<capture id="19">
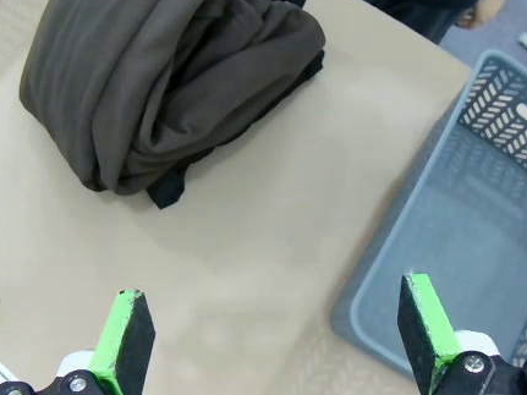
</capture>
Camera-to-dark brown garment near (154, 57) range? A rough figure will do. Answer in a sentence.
Measured from the camera, the dark brown garment near (154, 57) is 313 millimeters away.
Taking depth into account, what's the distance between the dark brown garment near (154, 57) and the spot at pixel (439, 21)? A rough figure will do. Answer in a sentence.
The Euclidean distance from the dark brown garment near (154, 57) to the spot at pixel (439, 21) measures 583 millimeters.
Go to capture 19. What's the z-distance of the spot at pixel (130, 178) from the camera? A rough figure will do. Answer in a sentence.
The spot at pixel (130, 178) lies at roughly 374 millimeters from the camera.
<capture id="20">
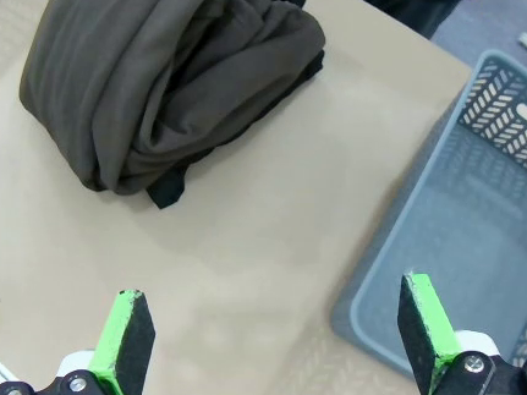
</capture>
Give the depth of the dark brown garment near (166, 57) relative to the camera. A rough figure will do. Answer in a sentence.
From where the picture was taken, the dark brown garment near (166, 57) is about 314 millimeters away.
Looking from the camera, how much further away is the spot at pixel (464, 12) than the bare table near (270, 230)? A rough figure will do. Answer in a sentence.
Relative to the camera, the spot at pixel (464, 12) is deeper than the bare table near (270, 230) by 1238 millimeters.
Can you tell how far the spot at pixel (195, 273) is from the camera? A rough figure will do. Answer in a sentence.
The estimated depth of the spot at pixel (195, 273) from the camera is 421 millimeters.
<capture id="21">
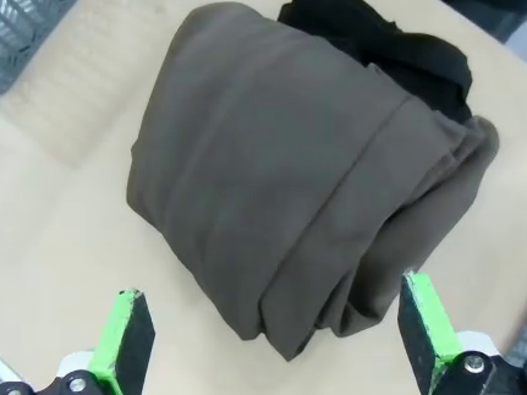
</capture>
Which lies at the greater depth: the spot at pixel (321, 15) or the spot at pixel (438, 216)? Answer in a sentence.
Comparing the spot at pixel (321, 15) with the spot at pixel (438, 216), the object at greater depth is the spot at pixel (321, 15).
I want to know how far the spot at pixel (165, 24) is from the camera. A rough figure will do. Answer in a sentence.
The spot at pixel (165, 24) has a depth from the camera of 440 millimeters.
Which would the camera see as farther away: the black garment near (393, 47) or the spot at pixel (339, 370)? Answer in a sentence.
Looking at the black garment near (393, 47) and the spot at pixel (339, 370), the one further back is the spot at pixel (339, 370).
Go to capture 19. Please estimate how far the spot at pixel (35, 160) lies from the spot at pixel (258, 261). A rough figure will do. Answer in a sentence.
The direct distance between the spot at pixel (35, 160) and the spot at pixel (258, 261) works out to 263 millimeters.
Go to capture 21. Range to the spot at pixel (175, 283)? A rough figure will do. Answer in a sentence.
The scene depth at the spot at pixel (175, 283) is 412 millimeters.
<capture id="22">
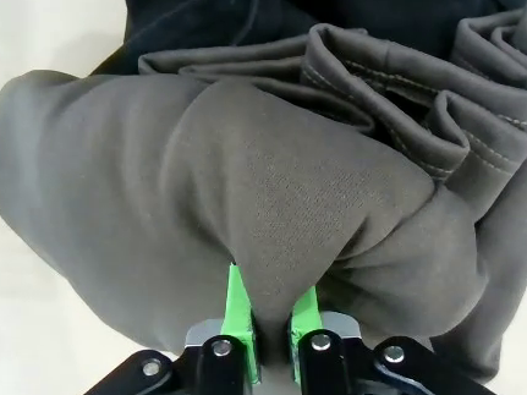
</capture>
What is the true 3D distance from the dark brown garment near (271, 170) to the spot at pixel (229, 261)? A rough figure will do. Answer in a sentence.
A string stretched from the dark brown garment near (271, 170) to the spot at pixel (229, 261) would measure 33 millimeters.
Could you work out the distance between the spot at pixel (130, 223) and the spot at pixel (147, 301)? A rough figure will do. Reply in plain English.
Straight-line distance, the spot at pixel (130, 223) to the spot at pixel (147, 301): 33 millimeters.
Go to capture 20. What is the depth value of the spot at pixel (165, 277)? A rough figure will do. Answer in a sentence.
The distance from the camera to the spot at pixel (165, 277) is 417 millimeters.
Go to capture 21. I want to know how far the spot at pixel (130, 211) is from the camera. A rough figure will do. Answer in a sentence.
The depth of the spot at pixel (130, 211) is 420 millimeters.
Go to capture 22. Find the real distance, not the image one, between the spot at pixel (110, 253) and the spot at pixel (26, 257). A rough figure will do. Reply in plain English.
Straight-line distance, the spot at pixel (110, 253) to the spot at pixel (26, 257): 225 millimeters.
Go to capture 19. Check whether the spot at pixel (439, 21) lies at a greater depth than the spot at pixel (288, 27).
yes
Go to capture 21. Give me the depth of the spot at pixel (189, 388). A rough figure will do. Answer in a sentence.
The spot at pixel (189, 388) appears at a camera distance of 401 millimeters.
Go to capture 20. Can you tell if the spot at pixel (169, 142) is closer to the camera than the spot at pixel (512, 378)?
no
